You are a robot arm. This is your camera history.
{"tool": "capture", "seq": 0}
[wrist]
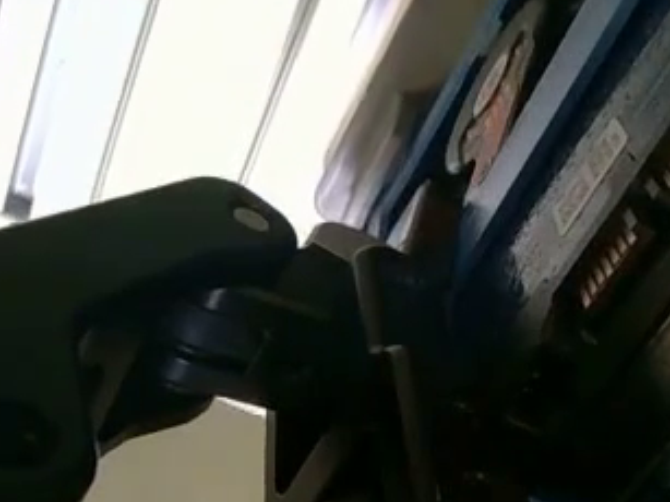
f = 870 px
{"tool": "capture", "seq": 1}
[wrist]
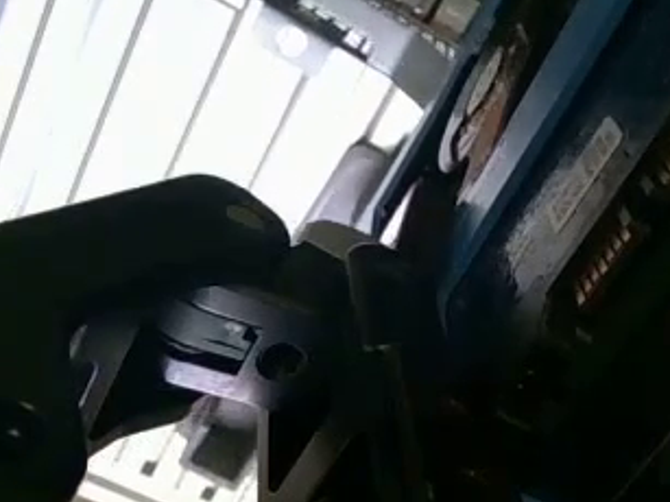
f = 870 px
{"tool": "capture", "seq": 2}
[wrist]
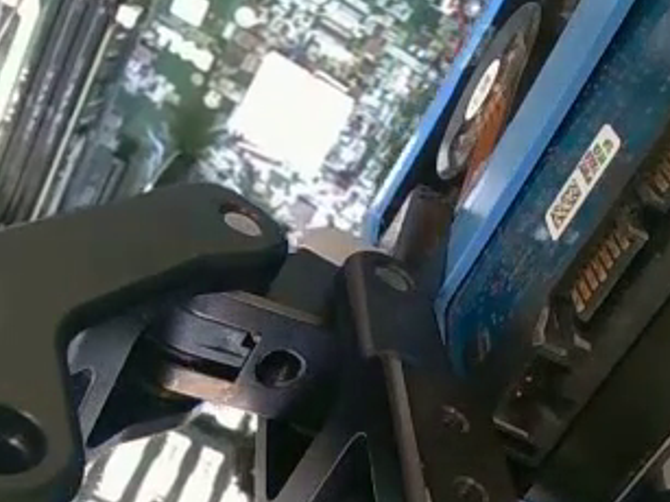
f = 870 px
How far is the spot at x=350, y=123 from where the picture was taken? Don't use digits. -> Four hundred twenty-eight millimetres
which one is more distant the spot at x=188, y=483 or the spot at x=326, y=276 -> The spot at x=188, y=483
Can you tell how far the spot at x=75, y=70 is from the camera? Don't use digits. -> Four hundred thirty-four millimetres
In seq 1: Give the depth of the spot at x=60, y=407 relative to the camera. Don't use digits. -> Seventy-seven millimetres
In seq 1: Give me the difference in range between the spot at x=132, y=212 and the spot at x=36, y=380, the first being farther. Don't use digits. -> Twenty-seven millimetres
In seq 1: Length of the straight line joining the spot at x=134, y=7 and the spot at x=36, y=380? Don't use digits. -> Three hundred eighty millimetres
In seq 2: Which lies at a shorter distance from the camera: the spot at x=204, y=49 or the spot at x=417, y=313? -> The spot at x=417, y=313
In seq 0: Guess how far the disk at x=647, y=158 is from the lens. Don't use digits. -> One hundred one millimetres
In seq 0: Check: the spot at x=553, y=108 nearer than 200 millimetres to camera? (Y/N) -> Y
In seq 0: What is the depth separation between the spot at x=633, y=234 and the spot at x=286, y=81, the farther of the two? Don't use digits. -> One hundred fifty-eight millimetres
